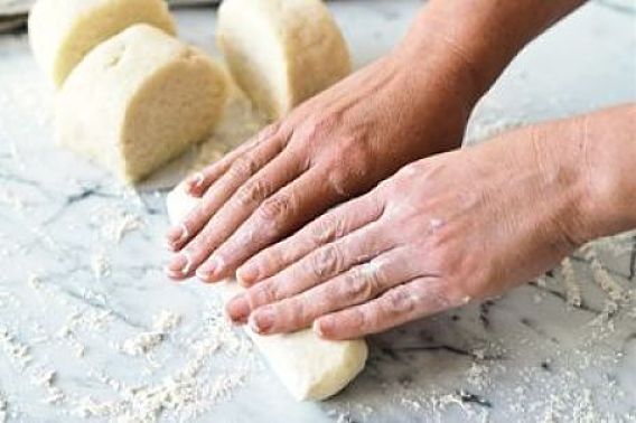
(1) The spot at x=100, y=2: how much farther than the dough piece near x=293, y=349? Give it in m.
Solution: Around 0.160 metres
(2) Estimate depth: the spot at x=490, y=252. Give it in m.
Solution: Around 0.815 metres
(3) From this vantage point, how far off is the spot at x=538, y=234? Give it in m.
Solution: Around 0.811 metres
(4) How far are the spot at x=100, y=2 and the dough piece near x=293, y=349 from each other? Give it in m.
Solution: Around 0.274 metres
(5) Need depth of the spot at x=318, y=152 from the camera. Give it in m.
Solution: Around 0.891 metres
